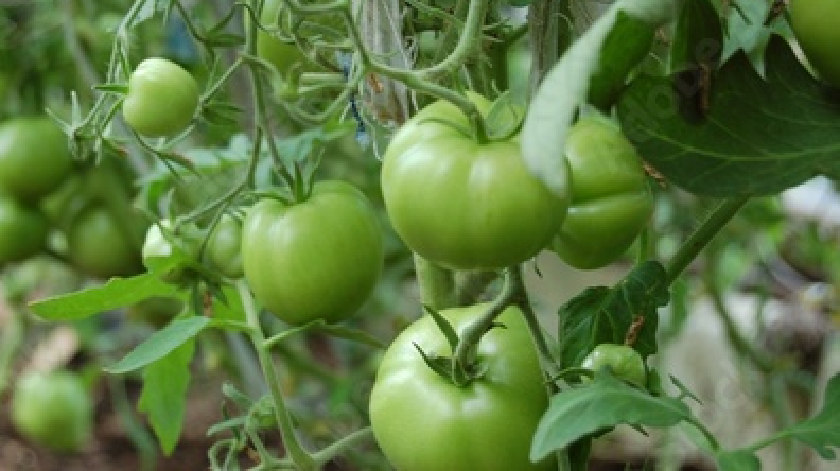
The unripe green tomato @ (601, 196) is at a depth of 32 inches.
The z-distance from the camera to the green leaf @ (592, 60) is 28 inches.
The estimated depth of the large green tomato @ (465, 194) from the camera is 30 inches.
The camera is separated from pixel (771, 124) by 32 inches.
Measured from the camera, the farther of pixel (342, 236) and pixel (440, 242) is pixel (342, 236).
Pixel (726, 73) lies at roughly 32 inches from the camera.
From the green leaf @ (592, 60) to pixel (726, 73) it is 5 inches.
